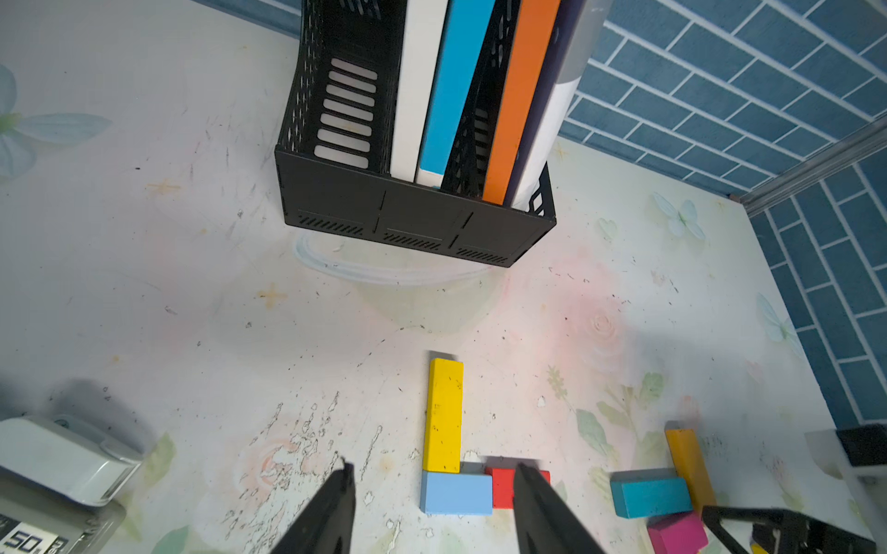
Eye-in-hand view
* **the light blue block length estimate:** 0.06 m
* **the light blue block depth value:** 0.26 m
